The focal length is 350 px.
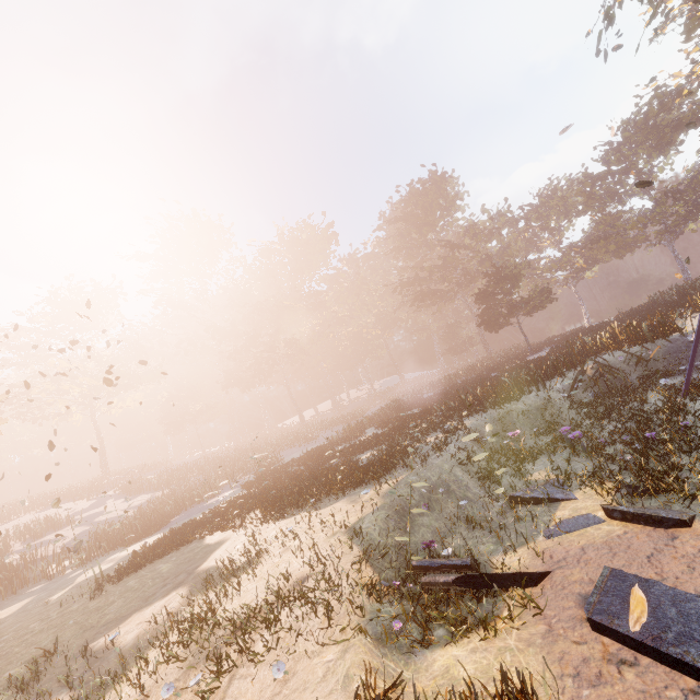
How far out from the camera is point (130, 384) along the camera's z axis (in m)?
43.7

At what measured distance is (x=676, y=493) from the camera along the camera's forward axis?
607cm

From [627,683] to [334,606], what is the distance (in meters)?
4.07

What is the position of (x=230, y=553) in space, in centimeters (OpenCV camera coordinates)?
(-343, 584, 1002)

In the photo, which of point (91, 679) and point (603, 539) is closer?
point (603, 539)

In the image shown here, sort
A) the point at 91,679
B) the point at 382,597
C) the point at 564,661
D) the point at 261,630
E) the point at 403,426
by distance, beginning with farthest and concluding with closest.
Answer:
the point at 403,426, the point at 91,679, the point at 261,630, the point at 382,597, the point at 564,661

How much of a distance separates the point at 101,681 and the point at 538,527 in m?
9.12

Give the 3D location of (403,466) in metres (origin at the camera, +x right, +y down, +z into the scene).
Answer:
(1.71, 3.74, 11.25)

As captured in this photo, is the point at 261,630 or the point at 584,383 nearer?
the point at 261,630

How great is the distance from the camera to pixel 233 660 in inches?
223

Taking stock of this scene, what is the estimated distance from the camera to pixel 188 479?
35.7 meters

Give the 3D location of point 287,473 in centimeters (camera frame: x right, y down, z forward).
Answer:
(-385, 754, 2145)

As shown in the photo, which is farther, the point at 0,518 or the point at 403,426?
the point at 0,518

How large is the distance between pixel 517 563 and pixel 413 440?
926cm

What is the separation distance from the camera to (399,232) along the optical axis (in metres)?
50.2

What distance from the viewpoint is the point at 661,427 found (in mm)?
8594

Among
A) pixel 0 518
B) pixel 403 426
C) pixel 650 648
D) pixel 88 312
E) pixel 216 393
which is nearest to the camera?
pixel 650 648

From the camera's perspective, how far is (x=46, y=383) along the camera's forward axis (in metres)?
40.9

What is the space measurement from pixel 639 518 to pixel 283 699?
6.10m

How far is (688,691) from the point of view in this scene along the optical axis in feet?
10.7

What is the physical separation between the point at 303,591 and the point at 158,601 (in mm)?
6135

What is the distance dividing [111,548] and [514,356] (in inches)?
1442

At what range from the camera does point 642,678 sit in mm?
3535
